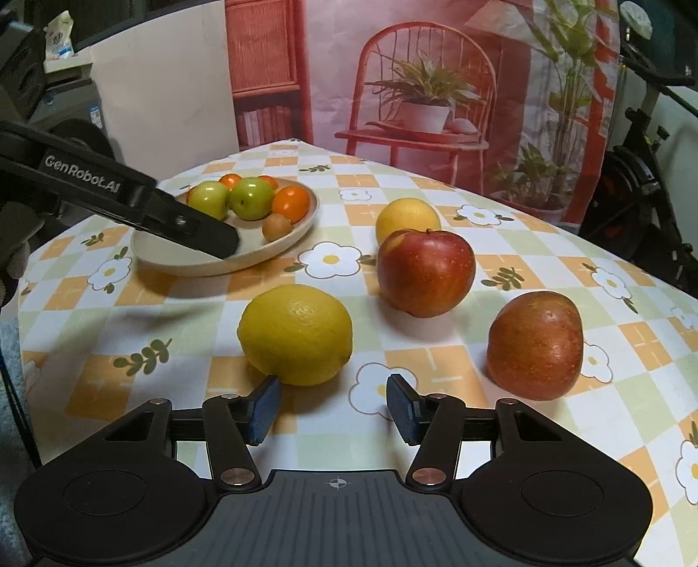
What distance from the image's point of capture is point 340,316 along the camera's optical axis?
16.2 cm

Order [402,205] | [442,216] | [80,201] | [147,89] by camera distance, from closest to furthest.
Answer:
1. [80,201]
2. [402,205]
3. [442,216]
4. [147,89]

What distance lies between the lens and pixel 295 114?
2.494ft

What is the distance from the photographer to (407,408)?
0.338 feet

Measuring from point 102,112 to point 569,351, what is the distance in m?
1.530

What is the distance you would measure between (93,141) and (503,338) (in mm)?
1332

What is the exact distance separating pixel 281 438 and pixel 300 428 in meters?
0.012

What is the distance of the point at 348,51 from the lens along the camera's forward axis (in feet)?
2.121

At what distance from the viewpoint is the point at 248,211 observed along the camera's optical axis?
308mm

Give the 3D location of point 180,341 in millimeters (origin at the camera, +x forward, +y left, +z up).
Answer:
(210, 108, -26)

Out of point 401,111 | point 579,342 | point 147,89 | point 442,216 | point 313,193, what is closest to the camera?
point 579,342

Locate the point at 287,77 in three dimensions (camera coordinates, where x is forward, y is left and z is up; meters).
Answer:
(0.688, 0.121, 0.587)

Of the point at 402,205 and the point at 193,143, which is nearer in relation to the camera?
the point at 402,205

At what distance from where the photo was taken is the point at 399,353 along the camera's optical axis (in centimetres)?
20.1

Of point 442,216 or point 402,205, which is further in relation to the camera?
point 442,216

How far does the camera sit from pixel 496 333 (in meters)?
0.163

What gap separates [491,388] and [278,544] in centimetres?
17.2

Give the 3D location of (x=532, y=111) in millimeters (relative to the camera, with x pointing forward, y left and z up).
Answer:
(724, -604, 591)

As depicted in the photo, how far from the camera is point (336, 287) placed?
25.2 centimetres

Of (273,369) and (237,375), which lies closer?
(273,369)

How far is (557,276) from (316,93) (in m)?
0.749

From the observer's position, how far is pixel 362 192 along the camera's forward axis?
1.297 feet

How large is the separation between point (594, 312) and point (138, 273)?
0.426 metres
